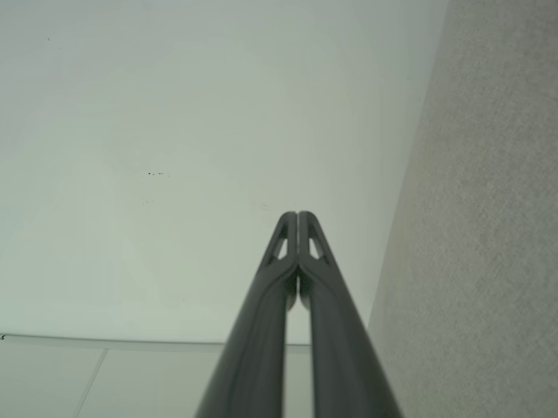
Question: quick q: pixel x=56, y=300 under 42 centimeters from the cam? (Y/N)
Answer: N

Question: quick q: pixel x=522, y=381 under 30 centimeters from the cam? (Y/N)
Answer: Y

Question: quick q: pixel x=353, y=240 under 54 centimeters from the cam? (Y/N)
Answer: N

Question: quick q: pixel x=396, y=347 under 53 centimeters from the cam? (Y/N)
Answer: Y

